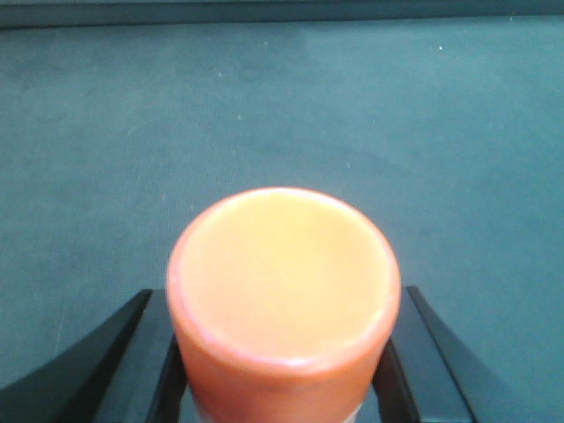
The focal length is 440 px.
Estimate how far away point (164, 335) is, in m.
0.09
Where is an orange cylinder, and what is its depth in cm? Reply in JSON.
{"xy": [283, 284], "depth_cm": 8.5}
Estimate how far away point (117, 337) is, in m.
0.09
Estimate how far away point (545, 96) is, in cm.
69.2
